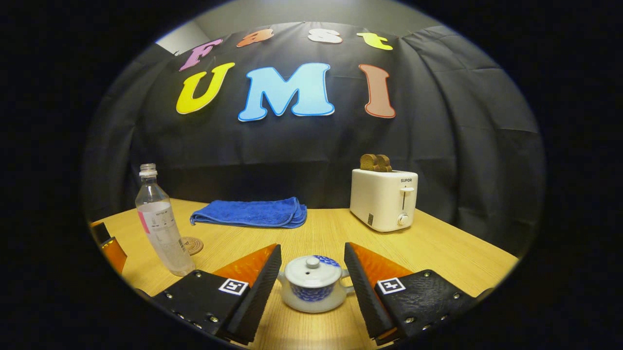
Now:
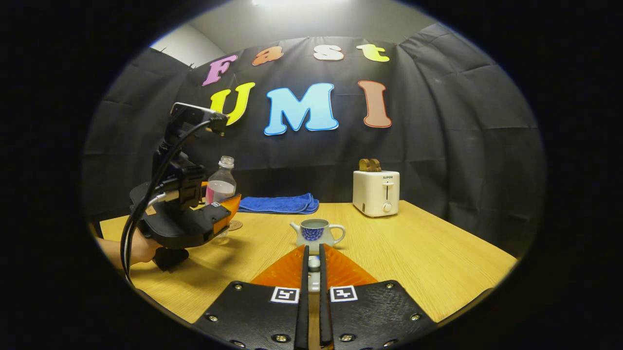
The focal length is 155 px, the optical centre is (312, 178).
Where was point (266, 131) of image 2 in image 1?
[241, 116]
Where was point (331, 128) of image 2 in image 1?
[325, 113]
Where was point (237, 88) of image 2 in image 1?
[214, 69]
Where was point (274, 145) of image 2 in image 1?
[250, 133]
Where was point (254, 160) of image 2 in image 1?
[223, 154]
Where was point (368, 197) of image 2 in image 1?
[378, 206]
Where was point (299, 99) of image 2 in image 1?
[285, 79]
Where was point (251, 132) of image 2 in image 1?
[223, 118]
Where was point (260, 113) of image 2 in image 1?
[236, 95]
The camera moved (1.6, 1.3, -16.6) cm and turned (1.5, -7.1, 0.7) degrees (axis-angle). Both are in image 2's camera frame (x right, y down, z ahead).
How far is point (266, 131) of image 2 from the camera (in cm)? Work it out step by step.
In image 1: (241, 116)
Lens distortion: too large to triangulate
Depth by eye ≈ 69.6 cm
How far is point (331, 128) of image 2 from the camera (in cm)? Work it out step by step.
In image 1: (325, 113)
Lens distortion: too large to triangulate
Depth by eye ≈ 67.7 cm
